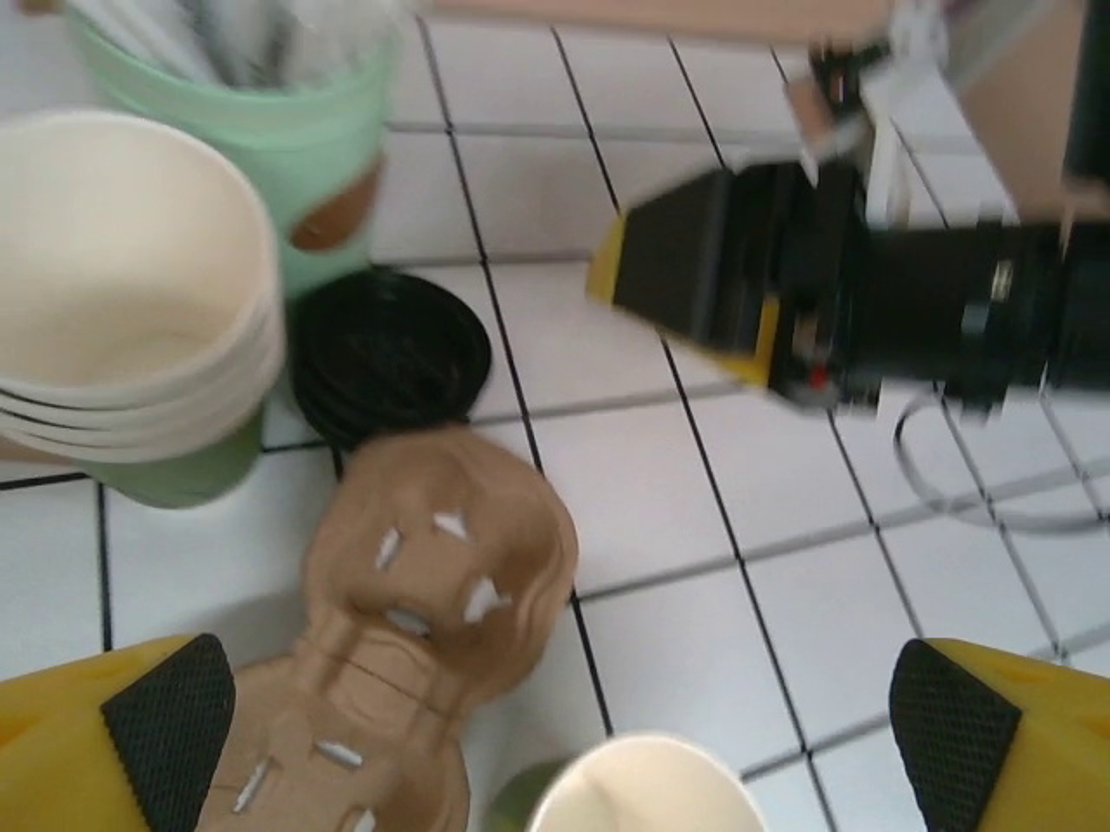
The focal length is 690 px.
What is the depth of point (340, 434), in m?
0.30
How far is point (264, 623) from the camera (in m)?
0.29
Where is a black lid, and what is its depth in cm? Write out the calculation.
Position in the image: (391, 354)
Edge pixels: (294, 373), (483, 328)
Apparent size = √((483 − 294)² + (373 − 328)²) = 194 px
True size ≈ 9.0 cm
Distance from the camera = focal length × true size ÷ apparent size = 690 × 9.0 ÷ 194 = 32.0 cm
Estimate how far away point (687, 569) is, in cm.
36.4
